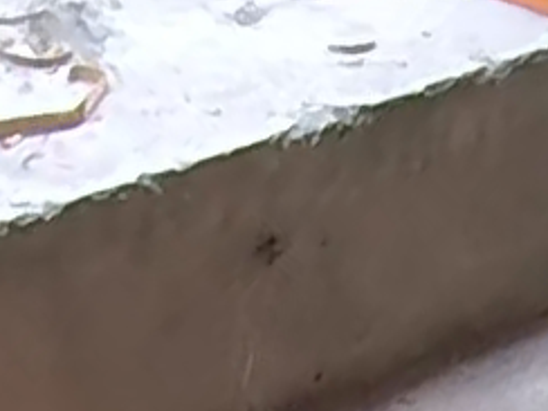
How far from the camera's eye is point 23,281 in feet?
2.47

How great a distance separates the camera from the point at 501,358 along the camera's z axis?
103.9 cm

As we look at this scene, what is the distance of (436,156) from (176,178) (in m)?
0.23

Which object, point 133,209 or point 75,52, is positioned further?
point 75,52

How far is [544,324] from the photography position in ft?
3.53

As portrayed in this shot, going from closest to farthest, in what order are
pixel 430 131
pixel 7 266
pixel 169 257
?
pixel 7 266 → pixel 169 257 → pixel 430 131

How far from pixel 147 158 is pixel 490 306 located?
400 mm

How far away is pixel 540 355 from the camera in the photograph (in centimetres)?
104.6

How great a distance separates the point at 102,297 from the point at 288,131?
6.25 inches

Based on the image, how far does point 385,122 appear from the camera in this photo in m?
0.86

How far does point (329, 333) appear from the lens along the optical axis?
939mm

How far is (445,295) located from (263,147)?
0.28m

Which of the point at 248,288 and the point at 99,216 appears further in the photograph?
the point at 248,288

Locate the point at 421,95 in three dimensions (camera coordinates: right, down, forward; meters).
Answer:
(0.101, -0.075, 0.857)

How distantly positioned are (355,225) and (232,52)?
149 mm

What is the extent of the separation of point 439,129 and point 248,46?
0.15 m

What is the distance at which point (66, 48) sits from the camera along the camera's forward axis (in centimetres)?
87.0

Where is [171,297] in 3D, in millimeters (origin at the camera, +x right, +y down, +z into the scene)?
(-67, 61, 835)

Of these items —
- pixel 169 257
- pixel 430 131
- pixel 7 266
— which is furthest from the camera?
pixel 430 131

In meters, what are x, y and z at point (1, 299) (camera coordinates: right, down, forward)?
(-0.160, 0.056, 0.748)

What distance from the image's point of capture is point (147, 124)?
812 mm

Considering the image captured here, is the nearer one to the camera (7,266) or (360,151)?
(7,266)

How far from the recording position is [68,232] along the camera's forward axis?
75.1 cm
